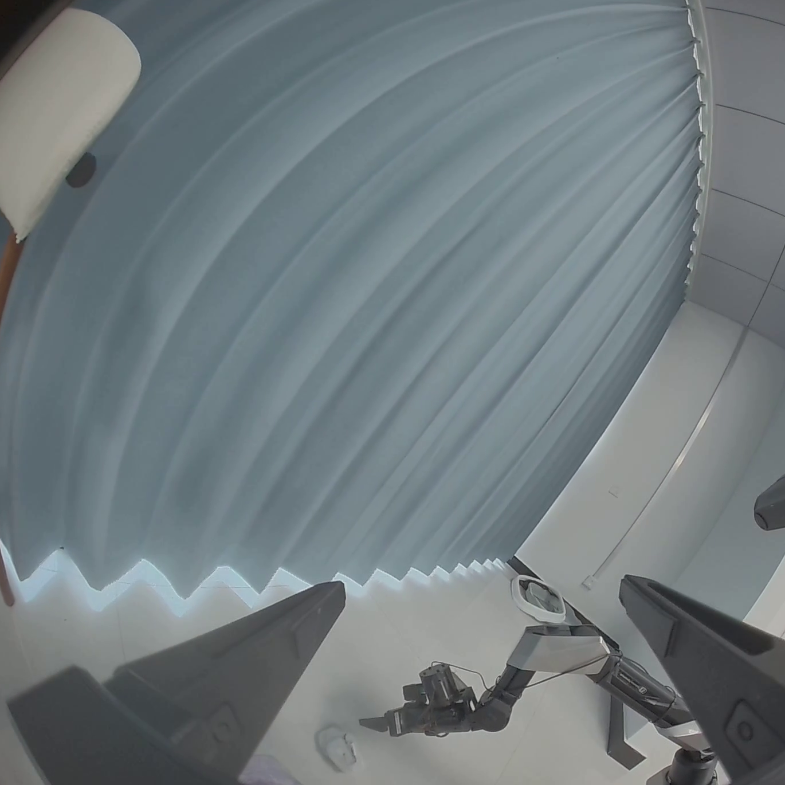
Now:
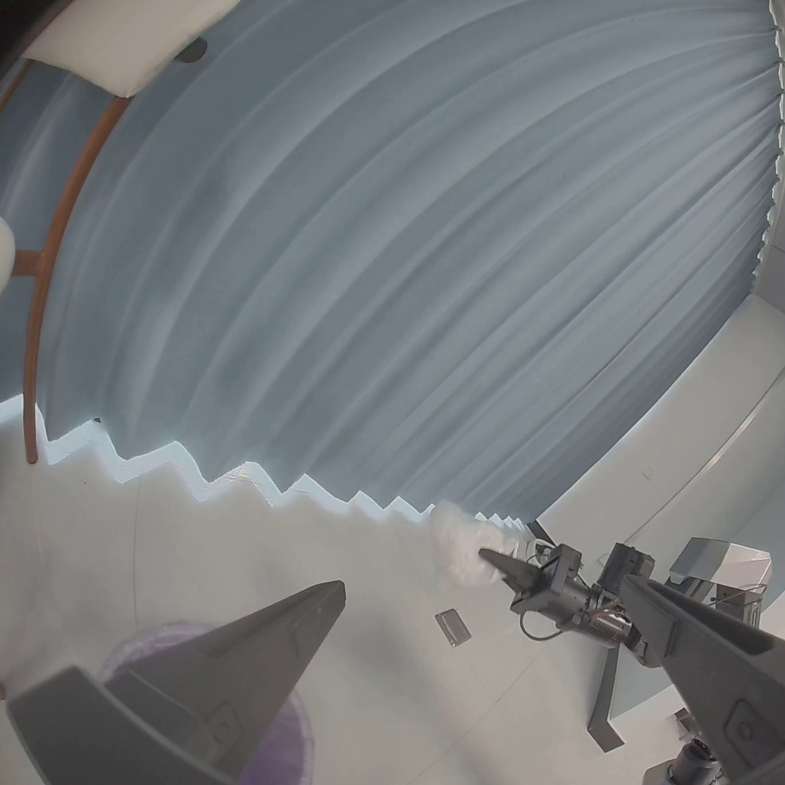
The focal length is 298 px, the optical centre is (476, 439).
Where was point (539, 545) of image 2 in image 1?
[522, 581]
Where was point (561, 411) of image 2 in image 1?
[522, 454]
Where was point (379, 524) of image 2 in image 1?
[360, 600]
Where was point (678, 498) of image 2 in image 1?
[648, 508]
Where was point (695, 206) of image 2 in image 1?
[626, 237]
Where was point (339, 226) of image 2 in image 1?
[277, 327]
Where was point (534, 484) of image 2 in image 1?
[508, 524]
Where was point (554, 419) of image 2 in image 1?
[517, 463]
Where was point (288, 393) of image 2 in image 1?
[250, 495]
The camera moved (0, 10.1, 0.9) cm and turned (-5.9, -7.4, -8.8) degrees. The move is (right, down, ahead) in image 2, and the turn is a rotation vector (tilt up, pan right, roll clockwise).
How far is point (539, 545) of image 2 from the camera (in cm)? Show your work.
Same point in image 1: (522, 581)
Lens distortion: too large to triangulate
Estimated depth: about 204.7 cm
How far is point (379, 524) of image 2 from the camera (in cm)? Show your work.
Same point in image 1: (360, 600)
Lens distortion: too large to triangulate
Estimated depth: about 102.6 cm
